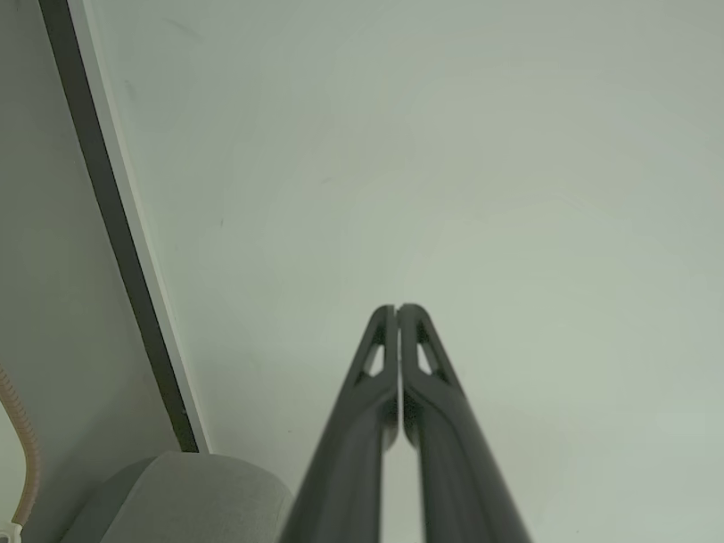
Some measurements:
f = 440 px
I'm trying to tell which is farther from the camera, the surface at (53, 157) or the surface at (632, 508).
The surface at (632, 508)
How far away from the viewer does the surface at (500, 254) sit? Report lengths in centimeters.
69.3 centimeters
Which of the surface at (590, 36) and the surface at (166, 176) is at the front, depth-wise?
The surface at (590, 36)
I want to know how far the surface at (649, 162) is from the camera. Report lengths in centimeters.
59.8 centimeters
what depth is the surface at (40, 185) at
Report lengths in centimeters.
61.0 centimeters
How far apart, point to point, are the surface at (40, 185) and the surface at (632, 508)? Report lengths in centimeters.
131.3 centimeters
